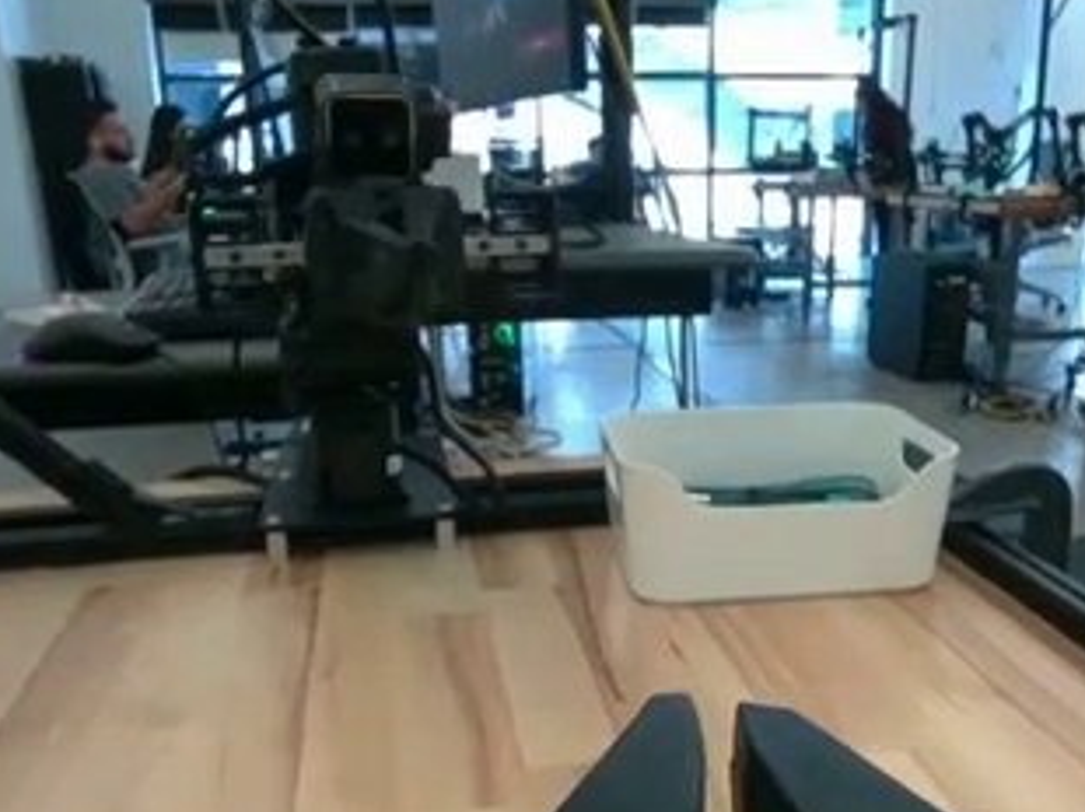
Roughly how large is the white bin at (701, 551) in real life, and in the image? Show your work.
Actual size ≈ 19.1 cm
Edge pixels: (611, 511), (950, 492)
Size in pixels = √((950 − 611)² + (511 − 492)²) = 340 px
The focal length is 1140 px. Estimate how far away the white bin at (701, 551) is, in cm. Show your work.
Distance = focal length × actual size ÷ size in pixels = 1140 × 19.1 ÷ 340 = 64.0 cm
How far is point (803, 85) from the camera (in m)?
4.954
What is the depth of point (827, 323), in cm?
523.8
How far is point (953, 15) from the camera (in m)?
4.996
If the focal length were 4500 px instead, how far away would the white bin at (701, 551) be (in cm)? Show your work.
Distance = focal length × actual size ÷ size in pixels = 4500 × 19.1 ÷ 340 = 252.8 cm
